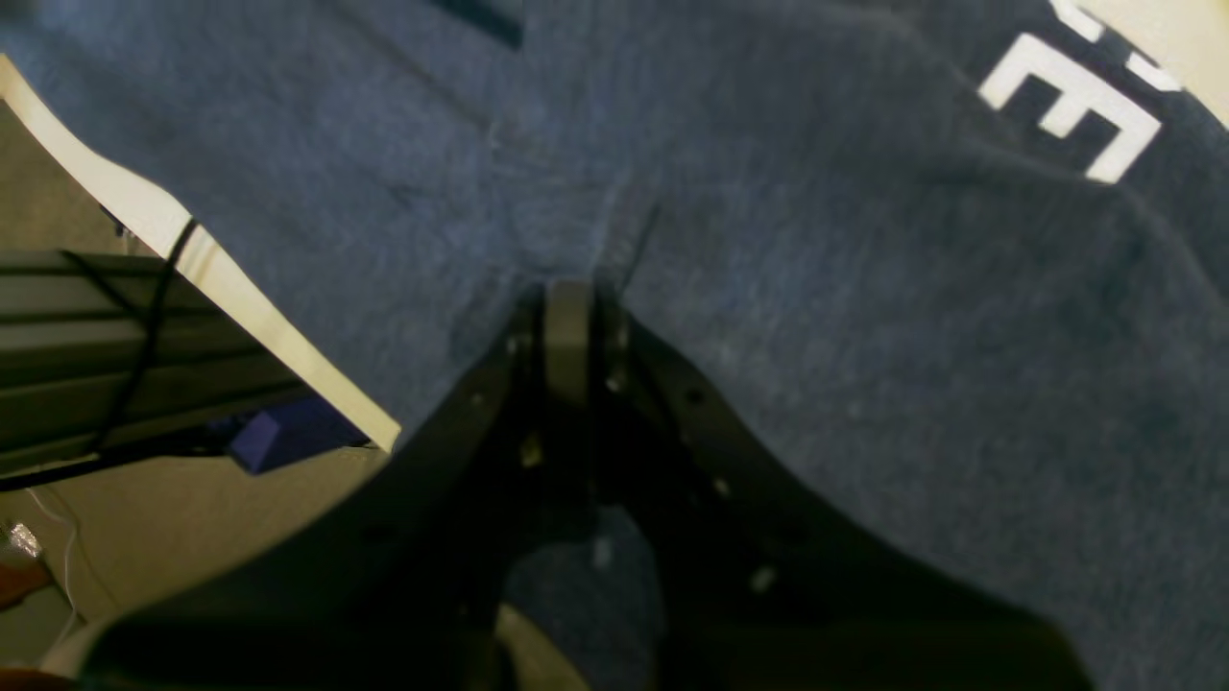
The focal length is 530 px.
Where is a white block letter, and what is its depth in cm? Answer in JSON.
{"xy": [1075, 105], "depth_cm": 11.2}
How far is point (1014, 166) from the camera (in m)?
0.108
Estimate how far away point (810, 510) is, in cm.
6.1
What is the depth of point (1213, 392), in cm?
10.1
